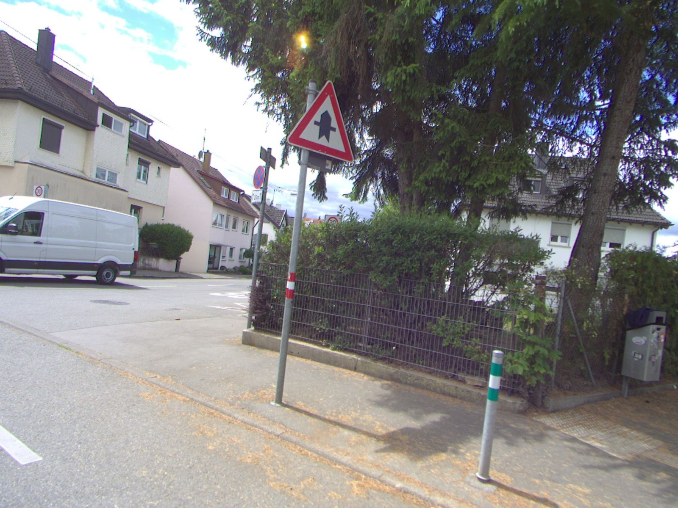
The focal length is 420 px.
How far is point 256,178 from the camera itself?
25.4 ft

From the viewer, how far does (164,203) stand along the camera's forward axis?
97.0 feet

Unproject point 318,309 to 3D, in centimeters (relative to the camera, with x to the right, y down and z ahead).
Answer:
(-31, 81, 635)

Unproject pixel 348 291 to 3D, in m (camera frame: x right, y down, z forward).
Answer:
(0.16, 0.56, 6.38)

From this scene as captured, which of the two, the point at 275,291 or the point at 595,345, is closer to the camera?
the point at 595,345

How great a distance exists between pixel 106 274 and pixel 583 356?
48.8 feet

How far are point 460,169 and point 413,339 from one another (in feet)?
7.74

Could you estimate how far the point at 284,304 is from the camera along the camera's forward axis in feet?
21.2

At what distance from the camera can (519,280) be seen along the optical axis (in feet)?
15.5

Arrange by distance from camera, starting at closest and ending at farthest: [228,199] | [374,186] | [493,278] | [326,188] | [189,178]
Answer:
[493,278], [326,188], [374,186], [189,178], [228,199]

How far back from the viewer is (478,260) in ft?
15.6

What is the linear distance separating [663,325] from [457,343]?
2.67 m

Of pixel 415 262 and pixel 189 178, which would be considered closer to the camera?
pixel 415 262

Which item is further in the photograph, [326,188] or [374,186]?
[374,186]

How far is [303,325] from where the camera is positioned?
21.2 feet

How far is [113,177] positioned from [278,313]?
71.2 ft

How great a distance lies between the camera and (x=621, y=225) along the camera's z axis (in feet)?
81.3

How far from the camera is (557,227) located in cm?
2548

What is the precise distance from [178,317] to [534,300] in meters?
7.49

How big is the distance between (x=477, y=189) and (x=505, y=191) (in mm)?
376

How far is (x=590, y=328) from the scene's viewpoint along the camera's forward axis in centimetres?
505

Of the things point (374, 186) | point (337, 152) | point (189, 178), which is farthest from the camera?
point (189, 178)

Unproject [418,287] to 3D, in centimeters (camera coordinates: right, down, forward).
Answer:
(99, 41, 518)
